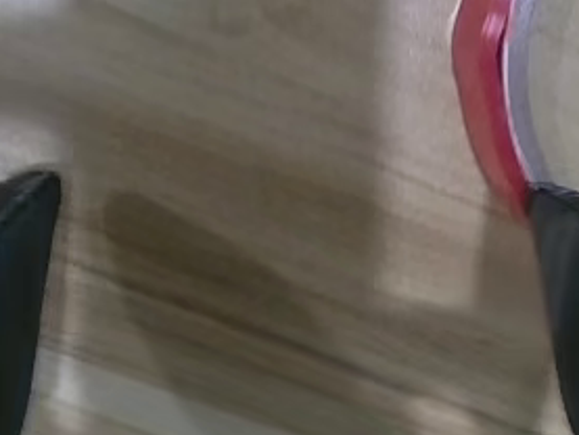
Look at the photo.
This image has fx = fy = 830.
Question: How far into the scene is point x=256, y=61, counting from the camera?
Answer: 0.132 m.

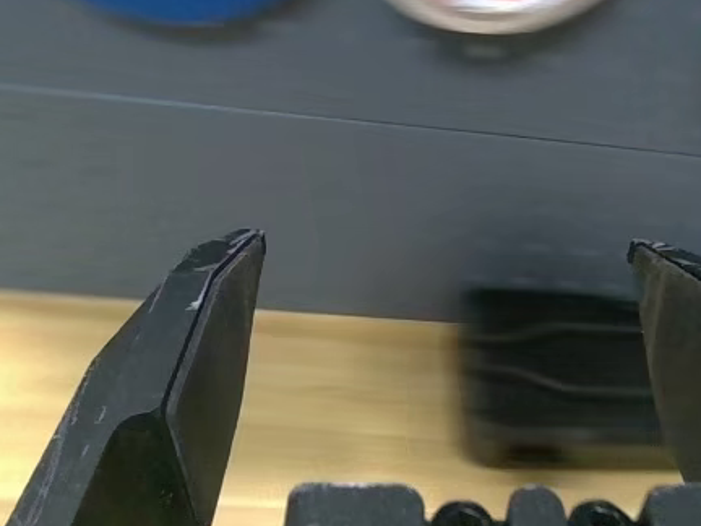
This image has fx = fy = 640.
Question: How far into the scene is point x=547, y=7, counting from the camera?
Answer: 0.195 m.

